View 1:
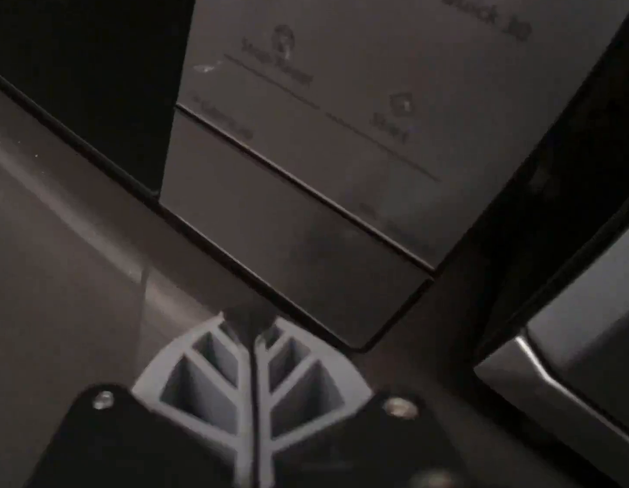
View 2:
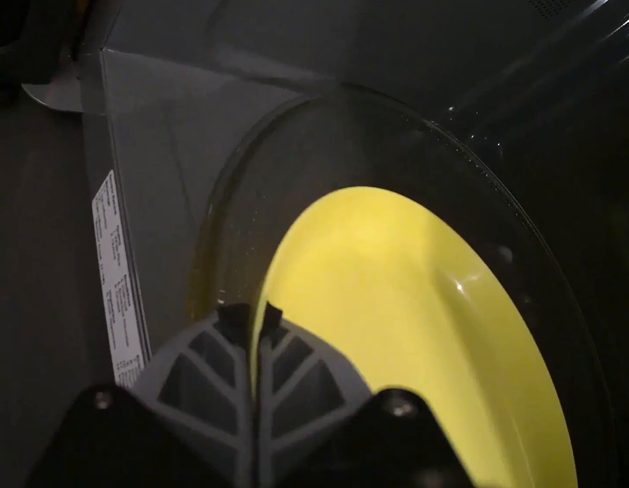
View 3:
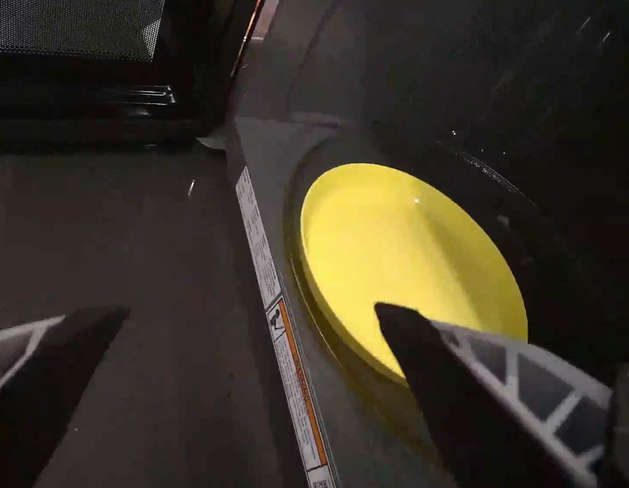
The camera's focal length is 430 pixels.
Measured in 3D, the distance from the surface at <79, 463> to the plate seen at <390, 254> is 9.6 inches.
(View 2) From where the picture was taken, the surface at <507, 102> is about 13.3 inches away.
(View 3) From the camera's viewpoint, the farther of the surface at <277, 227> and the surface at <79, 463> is the surface at <277, 227>.
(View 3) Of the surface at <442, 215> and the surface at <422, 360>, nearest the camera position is the surface at <422, 360>.
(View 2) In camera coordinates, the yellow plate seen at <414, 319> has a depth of 7.9 inches.
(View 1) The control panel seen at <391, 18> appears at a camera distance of 3.1 inches.
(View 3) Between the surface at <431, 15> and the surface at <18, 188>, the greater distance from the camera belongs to the surface at <431, 15>.
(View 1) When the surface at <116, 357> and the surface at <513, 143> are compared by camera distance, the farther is the surface at <116, 357>.
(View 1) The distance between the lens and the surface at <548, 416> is 4.6 inches.
